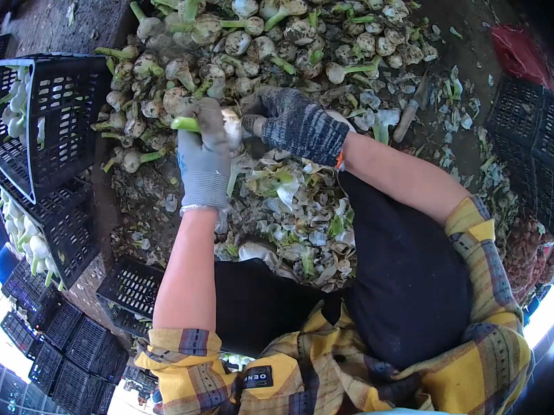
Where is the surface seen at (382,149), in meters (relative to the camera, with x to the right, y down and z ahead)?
(0.112, -0.060, 0.201)

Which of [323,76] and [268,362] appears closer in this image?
[268,362]

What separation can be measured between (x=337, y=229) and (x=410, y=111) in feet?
1.16

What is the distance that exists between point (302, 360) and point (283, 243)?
1.229 ft

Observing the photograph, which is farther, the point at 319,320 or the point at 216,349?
the point at 319,320

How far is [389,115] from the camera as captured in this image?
1.432 feet

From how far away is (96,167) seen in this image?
17.33 inches

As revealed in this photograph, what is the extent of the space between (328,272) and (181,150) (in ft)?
1.48

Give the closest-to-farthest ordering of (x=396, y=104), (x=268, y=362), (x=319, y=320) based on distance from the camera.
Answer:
(x=268, y=362) < (x=319, y=320) < (x=396, y=104)

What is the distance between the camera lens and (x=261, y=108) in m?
0.23

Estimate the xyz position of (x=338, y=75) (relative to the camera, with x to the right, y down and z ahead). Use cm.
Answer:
(13.2, -26.8, 36.4)

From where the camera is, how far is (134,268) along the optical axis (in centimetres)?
67.6

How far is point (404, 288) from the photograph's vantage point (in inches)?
5.68

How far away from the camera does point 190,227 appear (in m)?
0.22

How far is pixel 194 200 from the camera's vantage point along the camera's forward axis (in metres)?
0.22

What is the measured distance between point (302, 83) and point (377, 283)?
0.42 m

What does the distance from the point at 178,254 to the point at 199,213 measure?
5.3 centimetres

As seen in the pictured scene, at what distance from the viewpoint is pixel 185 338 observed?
0.19 m

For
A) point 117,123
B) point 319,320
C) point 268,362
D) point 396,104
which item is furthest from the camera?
point 396,104

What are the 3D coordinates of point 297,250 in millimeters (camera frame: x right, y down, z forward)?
(57, 116, 566)

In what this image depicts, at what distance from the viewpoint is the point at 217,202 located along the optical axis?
0.23m

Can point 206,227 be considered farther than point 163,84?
No

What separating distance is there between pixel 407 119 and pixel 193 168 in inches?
19.71
